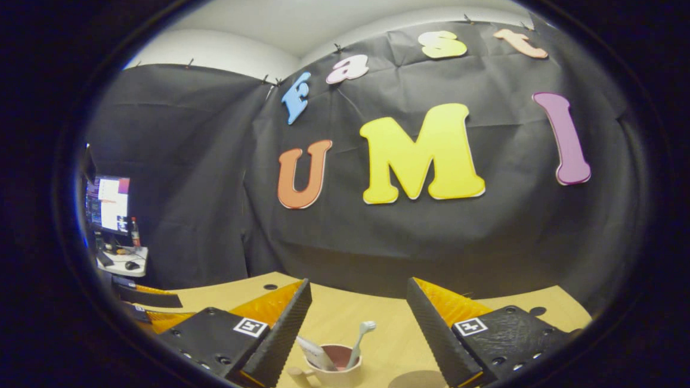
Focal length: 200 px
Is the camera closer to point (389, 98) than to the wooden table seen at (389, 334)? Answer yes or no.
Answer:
no
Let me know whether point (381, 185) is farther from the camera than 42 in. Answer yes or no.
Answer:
no
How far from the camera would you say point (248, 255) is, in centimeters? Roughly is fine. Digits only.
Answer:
97
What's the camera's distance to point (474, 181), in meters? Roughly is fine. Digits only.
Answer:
0.40
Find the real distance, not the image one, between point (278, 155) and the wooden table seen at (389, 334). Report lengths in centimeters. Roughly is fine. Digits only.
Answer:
97
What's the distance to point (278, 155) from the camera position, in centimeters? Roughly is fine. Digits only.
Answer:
94
